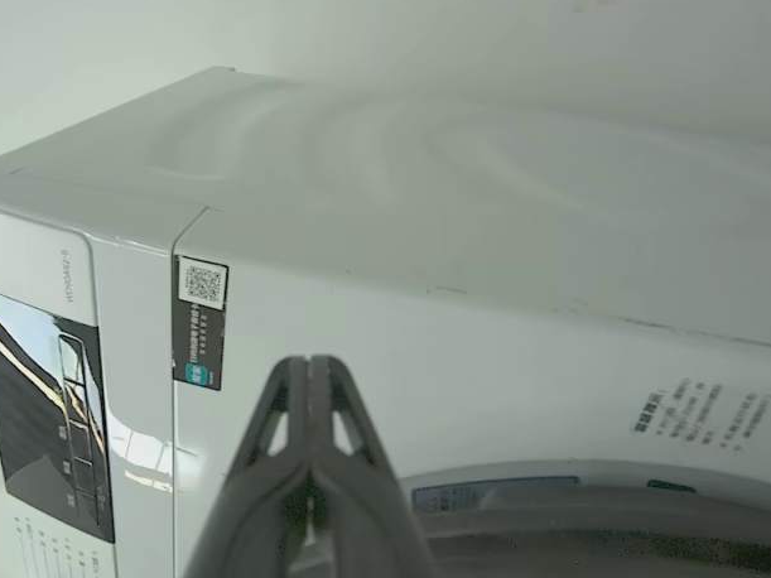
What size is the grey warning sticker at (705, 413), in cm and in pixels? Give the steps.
Real span ≈ 5.1 cm
Endpoints: (643, 402), (761, 423)
Span in the image = √((761 − 643)² + (423 − 402)²) = 120 px
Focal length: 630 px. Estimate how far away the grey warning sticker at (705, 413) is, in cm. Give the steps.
Distance = focal length × real span ÷ span in the image = 630 × 5.1 ÷ 120 = 26.8 cm
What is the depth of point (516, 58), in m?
0.744
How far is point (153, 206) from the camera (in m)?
0.327
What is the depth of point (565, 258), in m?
0.319
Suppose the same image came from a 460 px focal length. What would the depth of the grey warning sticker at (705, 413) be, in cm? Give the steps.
Distance = focal length × real span ÷ span in the image = 460 × 5.1 ÷ 120 = 19.6 cm
